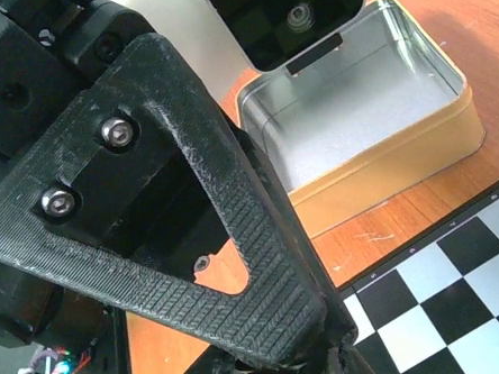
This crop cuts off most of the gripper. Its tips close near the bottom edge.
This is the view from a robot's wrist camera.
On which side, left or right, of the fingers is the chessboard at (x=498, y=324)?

right

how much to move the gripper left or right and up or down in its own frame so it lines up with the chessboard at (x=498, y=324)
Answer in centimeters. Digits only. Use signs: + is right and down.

12.0, 9.7

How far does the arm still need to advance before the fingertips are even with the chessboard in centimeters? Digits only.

12.0

